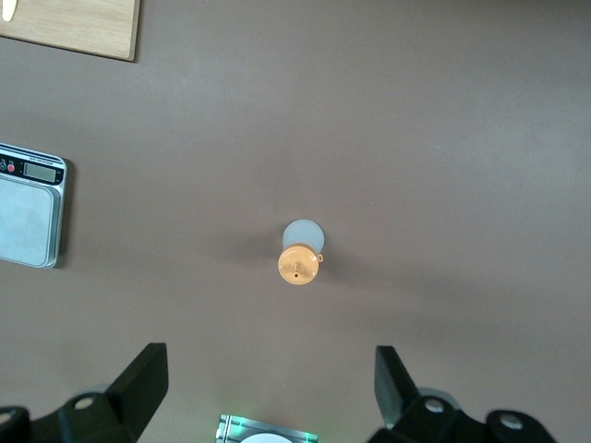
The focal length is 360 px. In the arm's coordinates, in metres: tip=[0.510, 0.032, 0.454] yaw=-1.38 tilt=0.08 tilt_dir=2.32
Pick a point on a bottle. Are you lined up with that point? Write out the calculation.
Bottle: pixel (300, 254)
Going straight down, the gripper lands at: (306, 216)
Error right in the image ~ -0.003 m
Error up in the image ~ -0.028 m
Image right, in the arm's axes = (cos(yaw), sin(yaw)) = (cos(-1.38), sin(-1.38)) = (0.190, -0.982)
Image up, in the arm's axes = (-sin(yaw), cos(yaw)) = (0.982, 0.190)
Move = error right * image right + error up * image up = -0.003 * (0.190, -0.982) + (-0.028) * (0.982, 0.190) = (-0.028, -0.002) m
Goal = tip + move = (0.510, 0.032) + (-0.028, -0.002) = (0.482, 0.030) m
Length of the move = sqrt((-0.028)**2 + (-0.002)**2) = 0.028 m
Lined up (within 0.02 m)? 0.028 >= 0.02, so no
